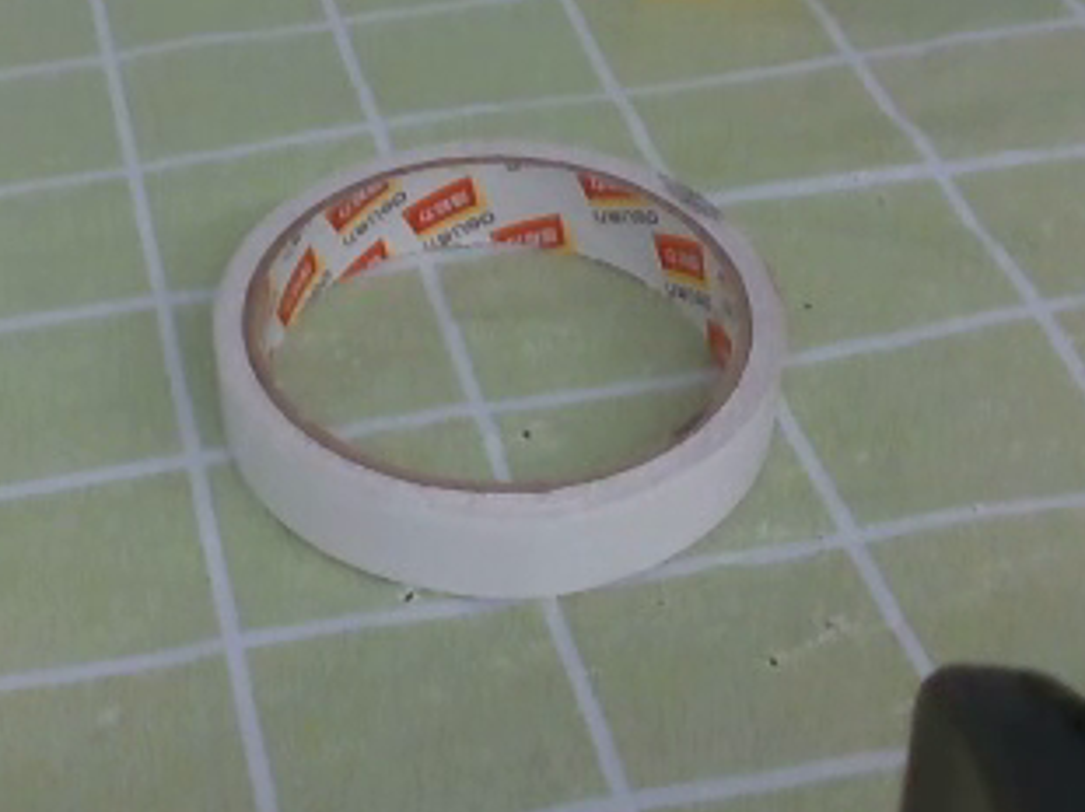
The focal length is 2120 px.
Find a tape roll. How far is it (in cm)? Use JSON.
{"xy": [432, 533], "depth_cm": 33.1}
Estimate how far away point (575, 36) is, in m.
0.454
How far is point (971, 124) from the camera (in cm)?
42.0
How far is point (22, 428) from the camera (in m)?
0.373
